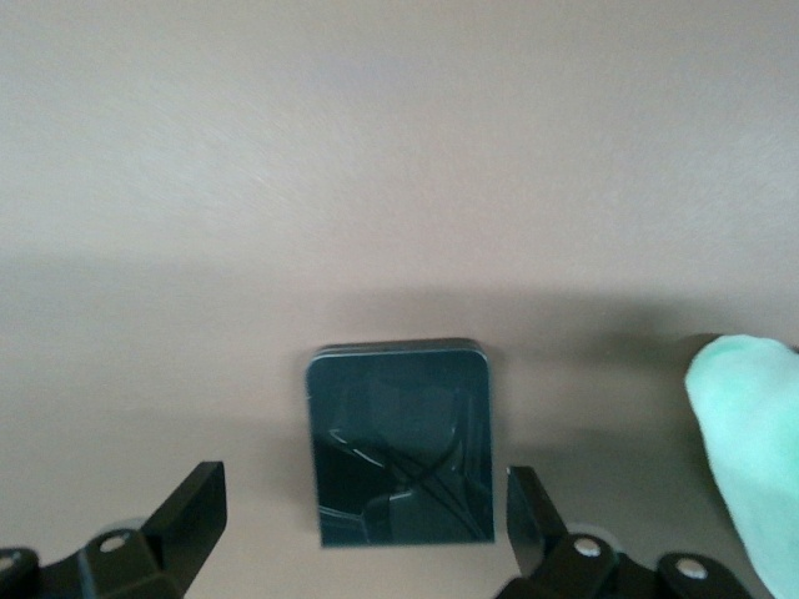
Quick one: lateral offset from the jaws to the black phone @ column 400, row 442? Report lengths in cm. From here, 1cm right.
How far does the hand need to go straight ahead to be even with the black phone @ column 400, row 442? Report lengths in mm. 33mm along the approach axis.
